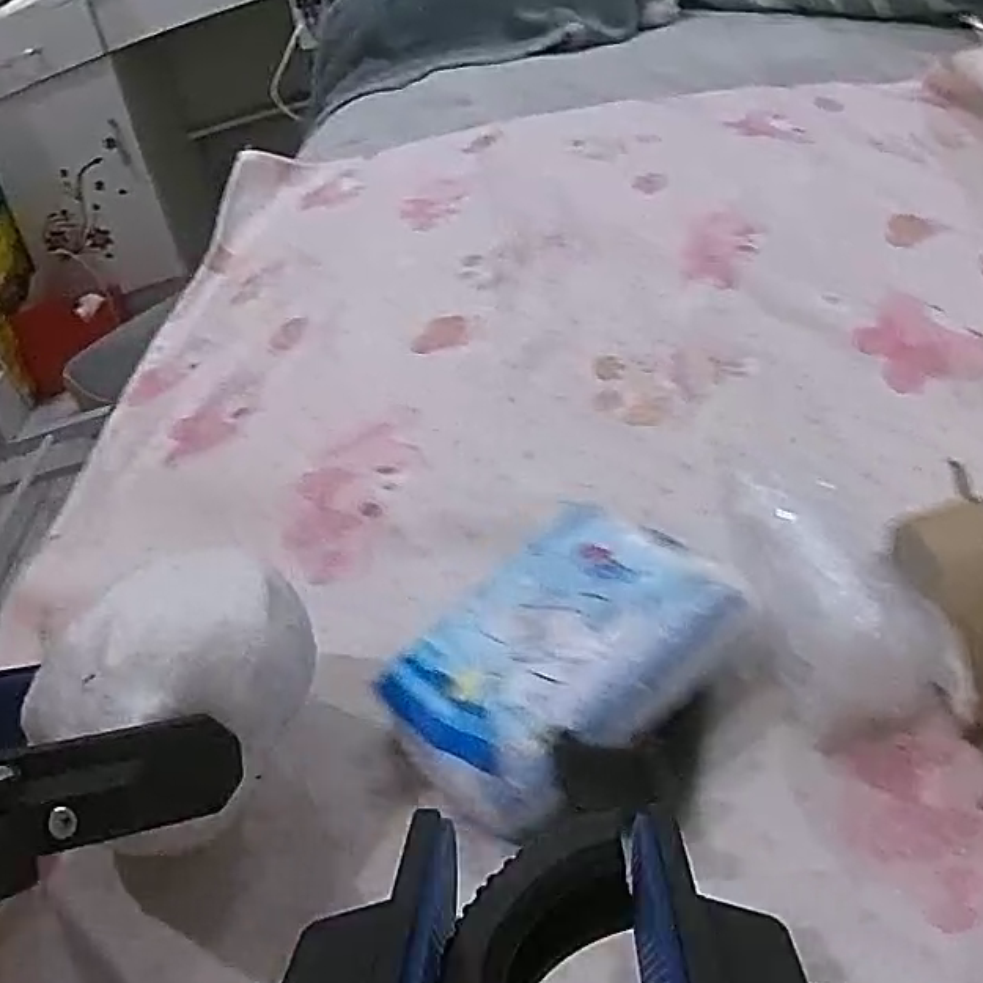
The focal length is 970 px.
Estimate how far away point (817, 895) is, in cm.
16.8
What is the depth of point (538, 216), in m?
0.45
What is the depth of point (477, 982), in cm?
9.5
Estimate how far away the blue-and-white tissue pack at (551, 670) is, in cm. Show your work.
Physical span ≈ 7.3 cm
Edges: (431, 777), (687, 550)
Apparent span = √((687 − 431)² + (777 − 550)²) = 342 px
Depth = focal length × physical span / apparent span = 970 × 7.3 / 342 = 20.7 cm
